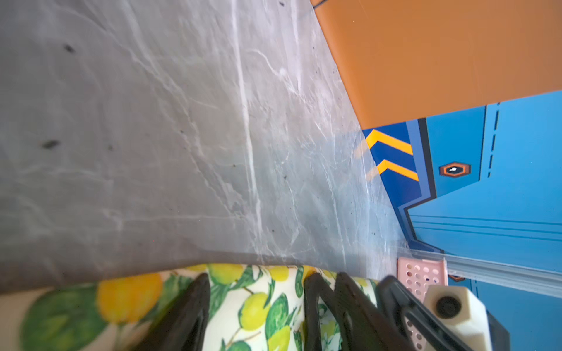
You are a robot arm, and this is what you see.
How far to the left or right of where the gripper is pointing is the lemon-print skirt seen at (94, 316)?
57 mm to the left.
